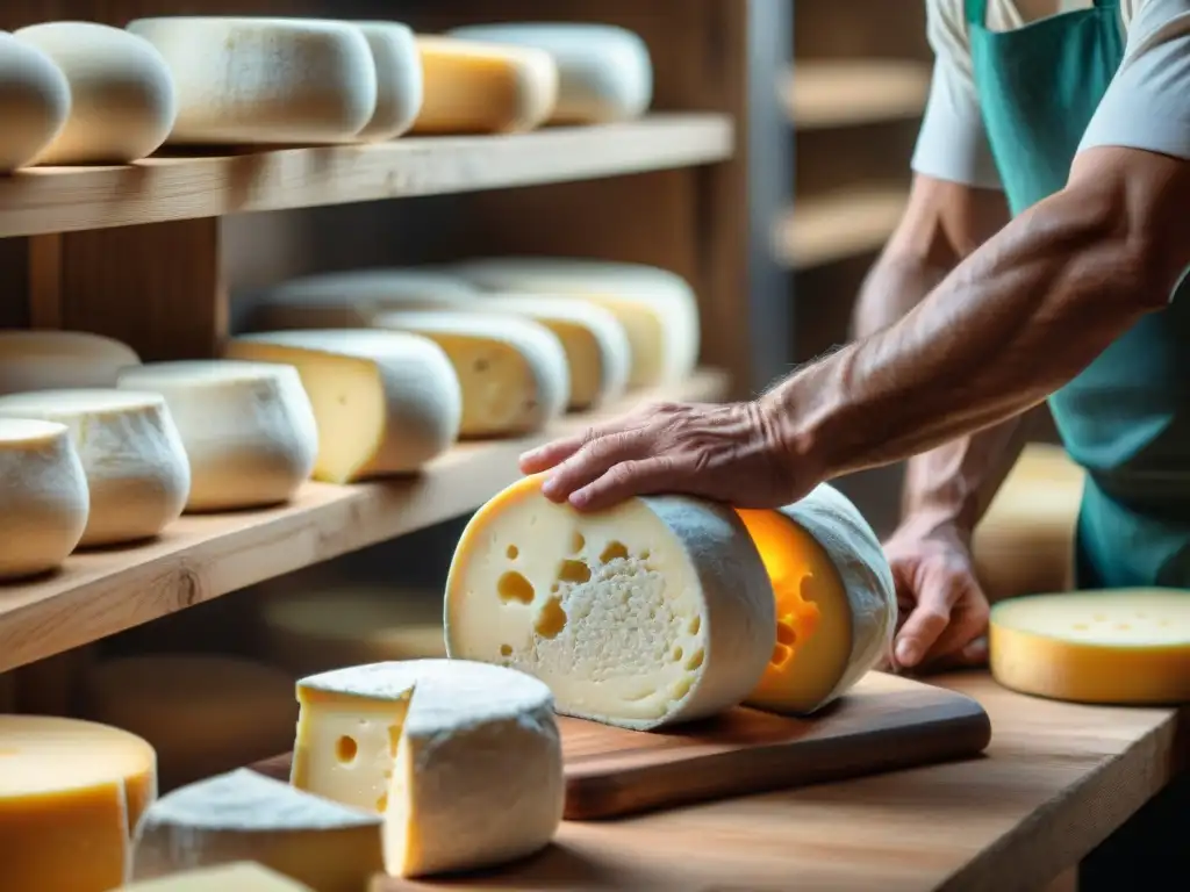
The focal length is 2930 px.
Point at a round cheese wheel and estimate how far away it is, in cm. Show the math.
Position in the image: (106, 93)
Endpoints: (70, 21), (138, 158)
Size in the image = √((138 - 70)² + (158 - 21)²) = 153 px
True size ≈ 10.4 cm
Distance from the camera = focal length · true size / size in the image = 2930 · 10.4 / 153 = 199.2 cm
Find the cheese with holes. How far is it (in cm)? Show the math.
Position in the image: (614, 603)
Endpoints: (450, 570), (774, 637)
Size in the image = √((774 - 450)² + (637 - 570)²) = 331 px
True size ≈ 22.0 cm
Distance from the camera = focal length · true size / size in the image = 2930 · 22.0 / 331 = 194.7 cm
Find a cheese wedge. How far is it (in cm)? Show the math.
Position in the image: (437, 757)
Endpoints: (301, 714), (560, 800)
Size in the image = √((560 - 301)² + (800 - 714)²) = 273 px
True size ≈ 16.5 cm
Distance from the camera = focal length · true size / size in the image = 2930 · 16.5 / 273 = 177.1 cm
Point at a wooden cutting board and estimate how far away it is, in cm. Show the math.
Position in the image: (758, 749)
Endpoints: (264, 774), (990, 726)
Size in the image = √((990 - 264)² + (774 - 726)²) = 728 px
True size ≈ 48.2 cm
Distance from the camera = focal length · true size / size in the image = 2930 · 48.2 / 728 = 194.0 cm
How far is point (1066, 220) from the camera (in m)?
1.89
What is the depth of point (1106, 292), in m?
1.90
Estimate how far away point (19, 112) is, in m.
1.87
